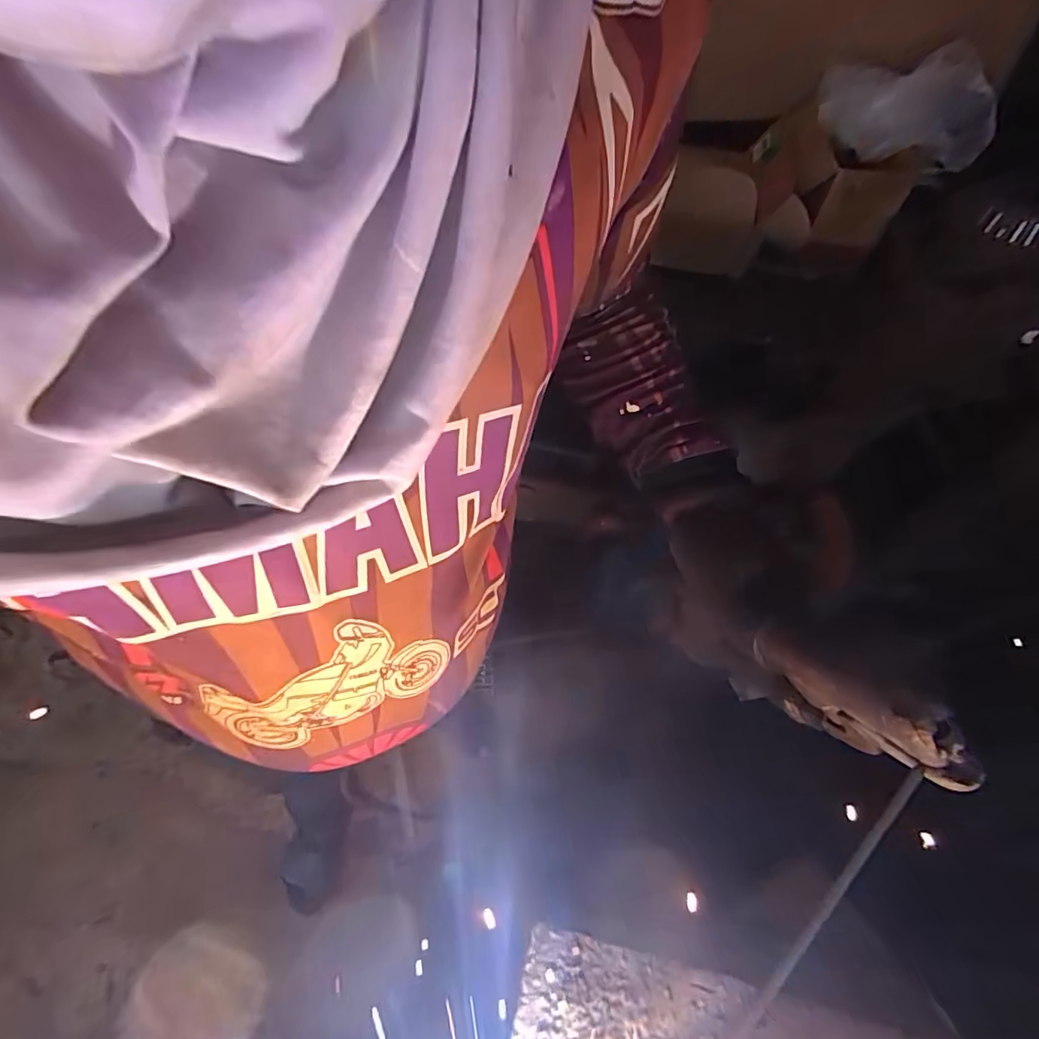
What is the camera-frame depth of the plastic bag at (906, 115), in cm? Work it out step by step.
Edge pixels: (818, 107), (997, 107)
Actual span across the line of sight ≈ 23.8 cm
Span in pixels = 997 - 818 = 179 px
Focal length ≈ 540 px
Distance from the camera = focal length · actual span / span in pixels = 540 · 23.8 / 179 = 71.8 cm
